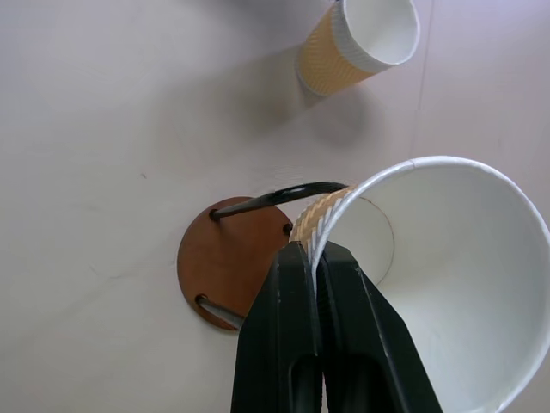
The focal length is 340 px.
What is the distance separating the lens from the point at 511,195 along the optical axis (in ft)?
0.29

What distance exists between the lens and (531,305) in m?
0.10

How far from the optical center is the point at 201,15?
11.26 inches

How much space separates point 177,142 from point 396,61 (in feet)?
0.59

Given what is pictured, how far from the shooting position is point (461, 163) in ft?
0.27

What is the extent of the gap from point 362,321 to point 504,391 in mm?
61

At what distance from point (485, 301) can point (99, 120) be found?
0.25 m

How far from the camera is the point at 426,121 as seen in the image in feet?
1.32

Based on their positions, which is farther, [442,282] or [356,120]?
[356,120]

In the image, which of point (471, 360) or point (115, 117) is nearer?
point (471, 360)

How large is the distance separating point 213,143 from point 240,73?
0.230 ft

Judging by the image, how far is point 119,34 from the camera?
255 mm

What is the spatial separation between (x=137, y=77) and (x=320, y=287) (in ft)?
0.80

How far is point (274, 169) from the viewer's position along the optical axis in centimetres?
30.3

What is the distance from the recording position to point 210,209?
0.27 meters

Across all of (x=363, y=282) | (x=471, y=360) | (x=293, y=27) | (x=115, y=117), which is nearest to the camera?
(x=363, y=282)

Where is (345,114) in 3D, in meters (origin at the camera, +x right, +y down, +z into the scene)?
(0.077, -0.095, 0.347)

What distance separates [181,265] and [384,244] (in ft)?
0.51

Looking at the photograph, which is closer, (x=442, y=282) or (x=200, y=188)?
(x=442, y=282)

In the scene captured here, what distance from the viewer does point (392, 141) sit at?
1.227ft

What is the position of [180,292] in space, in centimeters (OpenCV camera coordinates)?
(-6.9, 6.6, 25.8)

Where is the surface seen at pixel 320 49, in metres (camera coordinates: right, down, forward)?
(0.041, -0.128, 0.274)

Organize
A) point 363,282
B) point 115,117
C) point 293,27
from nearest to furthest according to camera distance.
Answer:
point 363,282 < point 115,117 < point 293,27
